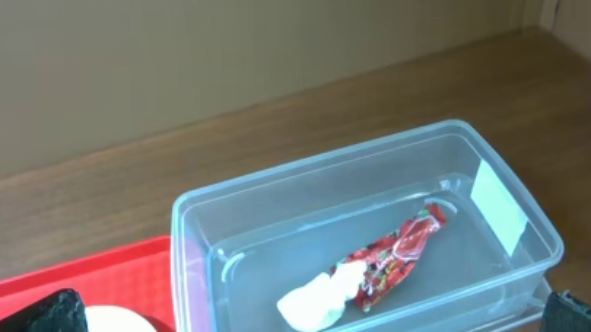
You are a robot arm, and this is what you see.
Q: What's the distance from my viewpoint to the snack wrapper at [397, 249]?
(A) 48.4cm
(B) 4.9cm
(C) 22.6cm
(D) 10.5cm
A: A
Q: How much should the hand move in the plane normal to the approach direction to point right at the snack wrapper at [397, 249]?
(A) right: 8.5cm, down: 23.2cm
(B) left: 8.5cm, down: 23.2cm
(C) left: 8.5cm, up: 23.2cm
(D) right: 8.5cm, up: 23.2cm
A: A
